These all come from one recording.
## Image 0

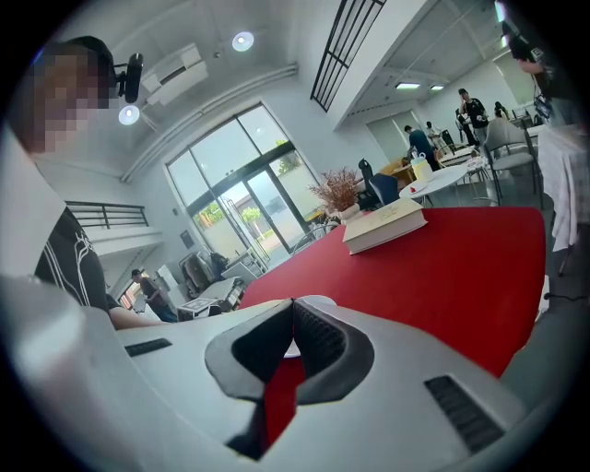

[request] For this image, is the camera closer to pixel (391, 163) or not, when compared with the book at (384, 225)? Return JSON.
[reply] {"answer": false}
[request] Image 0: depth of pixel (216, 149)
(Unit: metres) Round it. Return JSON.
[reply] {"answer_m": 3.3}
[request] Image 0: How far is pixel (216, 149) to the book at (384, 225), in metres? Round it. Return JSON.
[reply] {"answer_m": 4.5}
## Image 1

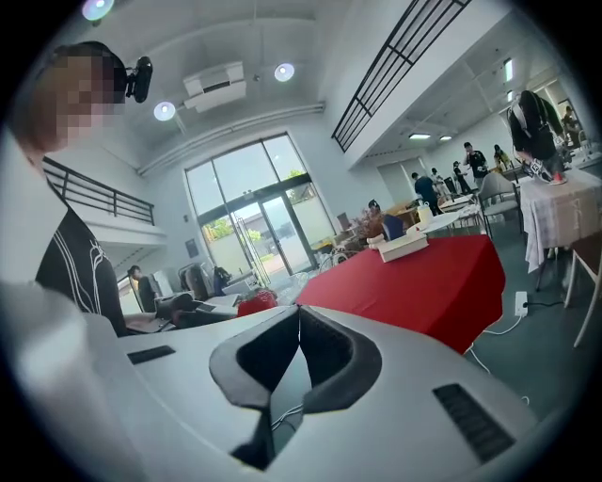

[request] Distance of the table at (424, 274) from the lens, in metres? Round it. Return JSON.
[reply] {"answer_m": 0.4}
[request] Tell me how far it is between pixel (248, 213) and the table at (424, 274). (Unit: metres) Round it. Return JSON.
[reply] {"answer_m": 3.9}
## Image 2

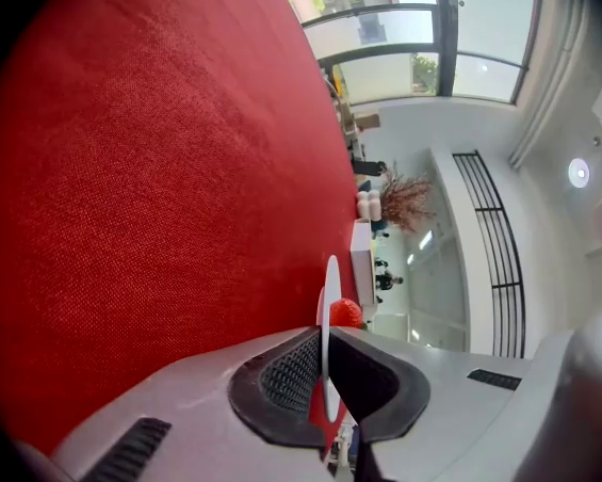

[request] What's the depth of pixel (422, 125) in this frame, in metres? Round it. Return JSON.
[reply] {"answer_m": 2.3}
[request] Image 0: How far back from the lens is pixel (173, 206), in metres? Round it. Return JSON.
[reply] {"answer_m": 3.0}
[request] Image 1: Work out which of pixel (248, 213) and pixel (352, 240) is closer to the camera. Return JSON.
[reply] {"answer": "pixel (352, 240)"}
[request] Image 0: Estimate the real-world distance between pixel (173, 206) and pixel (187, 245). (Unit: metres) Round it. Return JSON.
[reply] {"answer_m": 1.1}
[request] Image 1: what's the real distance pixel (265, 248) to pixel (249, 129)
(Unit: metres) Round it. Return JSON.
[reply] {"answer_m": 3.6}
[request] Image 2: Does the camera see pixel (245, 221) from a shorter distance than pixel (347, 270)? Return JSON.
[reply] {"answer": true}
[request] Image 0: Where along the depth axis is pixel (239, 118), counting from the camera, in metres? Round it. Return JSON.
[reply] {"answer_m": 3.2}
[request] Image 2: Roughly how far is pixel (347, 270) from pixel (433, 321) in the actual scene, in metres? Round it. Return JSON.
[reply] {"answer_m": 4.9}
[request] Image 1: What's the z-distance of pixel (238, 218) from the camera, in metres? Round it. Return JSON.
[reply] {"answer_m": 3.6}
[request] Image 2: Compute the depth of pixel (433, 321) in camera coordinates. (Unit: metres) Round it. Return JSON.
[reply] {"answer_m": 3.2}
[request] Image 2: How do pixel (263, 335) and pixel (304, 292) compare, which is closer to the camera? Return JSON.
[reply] {"answer": "pixel (263, 335)"}
